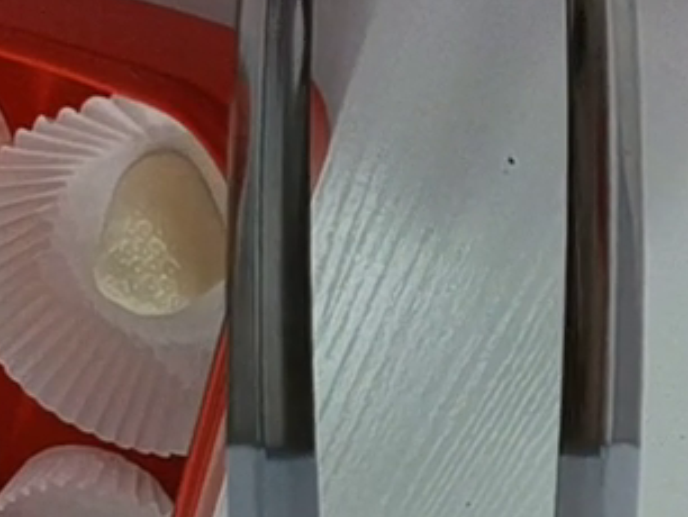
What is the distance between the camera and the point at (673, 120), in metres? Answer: 0.152 metres
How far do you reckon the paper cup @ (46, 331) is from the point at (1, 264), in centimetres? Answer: 2.0 centimetres
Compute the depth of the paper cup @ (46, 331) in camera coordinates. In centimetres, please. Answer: 16.9 centimetres
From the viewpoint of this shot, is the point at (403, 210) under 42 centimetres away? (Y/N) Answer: Y
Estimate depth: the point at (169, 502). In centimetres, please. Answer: 18.1 centimetres
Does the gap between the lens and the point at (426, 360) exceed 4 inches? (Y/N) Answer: Y
